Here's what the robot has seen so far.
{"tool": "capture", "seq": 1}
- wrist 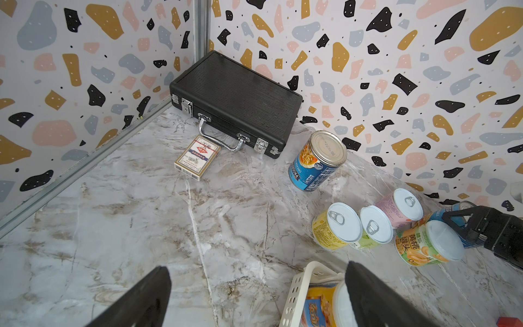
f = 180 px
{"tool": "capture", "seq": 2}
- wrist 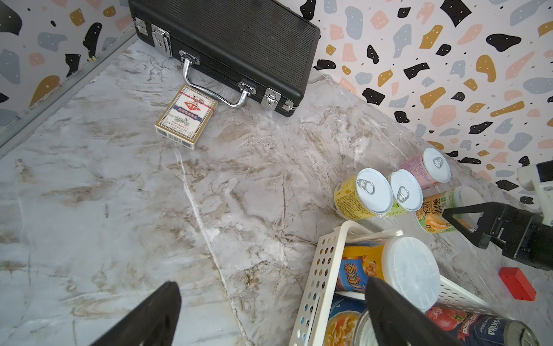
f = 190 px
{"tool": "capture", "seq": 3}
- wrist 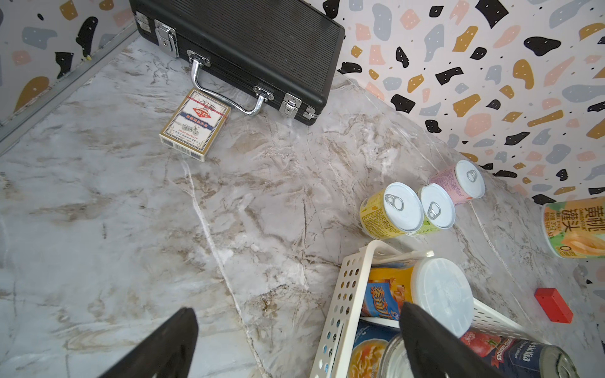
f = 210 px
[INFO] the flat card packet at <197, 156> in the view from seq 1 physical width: 2.3 in.
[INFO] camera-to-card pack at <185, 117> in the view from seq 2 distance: 11.7 in.
